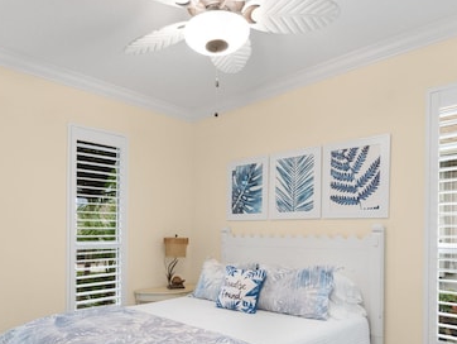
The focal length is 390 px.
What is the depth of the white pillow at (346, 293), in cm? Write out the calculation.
Endpoints: (340, 268), (340, 317)
Physical size ≈ 34.3 cm
Apparent size = 317 - 268 = 49 px
Depth = focal length * physical size / apparent size = 390 * 34.3 / 49 = 273.0 cm
